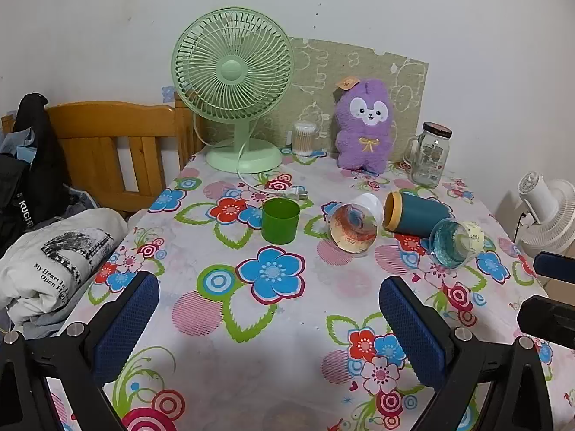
Quick check: width of the green cup?
Answer: The green cup measures 4.7 centimetres across.
Tell me the distance from the camera to the purple plush.
Answer: The estimated depth of the purple plush from the camera is 54.1 centimetres.
the depth at the green cup?
Answer: Looking through the camera, the green cup is about 38.0 centimetres away.
As seen in the photo, which lies farther from the camera: the cotton swab jar @ (x=304, y=130) or the green fan?
Answer: In terms of distance to the camera, between the cotton swab jar @ (x=304, y=130) and the green fan the larger belongs to the cotton swab jar.
Kindly provide the distance between the cotton swab jar @ (x=304, y=130) and the green cup @ (x=285, y=206).
Answer: The Euclidean distance from the cotton swab jar @ (x=304, y=130) to the green cup @ (x=285, y=206) measures 29.6 centimetres.
